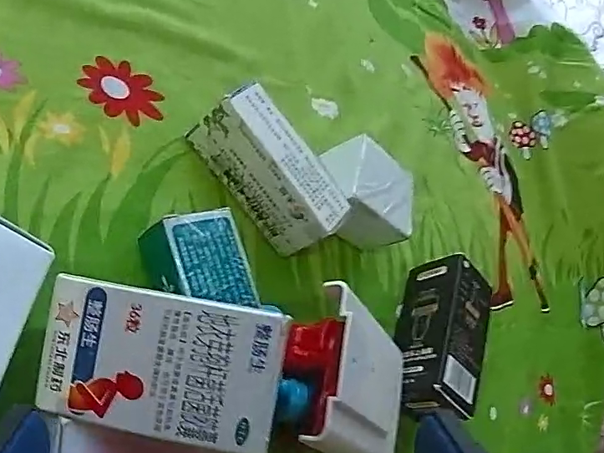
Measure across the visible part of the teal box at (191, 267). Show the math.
Real size ≈ 3.7 cm
Opposite edges: (149, 280), (245, 252)
Size in pixels = √((245 − 149)² + (280 − 252)²) = 100 px
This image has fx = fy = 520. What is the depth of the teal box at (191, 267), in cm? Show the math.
Depth = focal length × real size / size in pixels = 520 × 3.7 / 100 = 19.2 cm
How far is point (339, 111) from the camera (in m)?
0.294
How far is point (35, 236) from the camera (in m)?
0.180
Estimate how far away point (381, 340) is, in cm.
21.0
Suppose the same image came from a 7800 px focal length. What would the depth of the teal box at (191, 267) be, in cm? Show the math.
Depth = focal length × real size / size in pixels = 7800 × 3.7 / 100 = 288.6 cm
